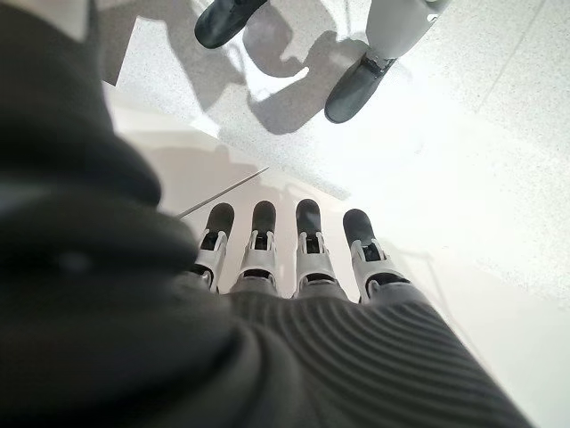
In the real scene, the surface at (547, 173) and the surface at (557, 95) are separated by 125 millimetres, point to point.
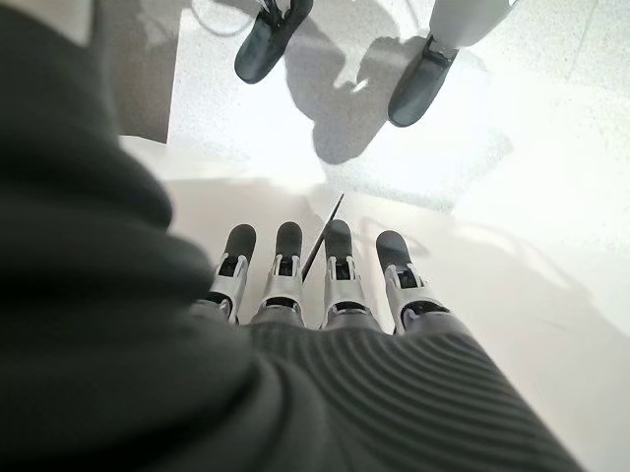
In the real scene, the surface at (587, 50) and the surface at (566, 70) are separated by 35 millimetres, point to point.
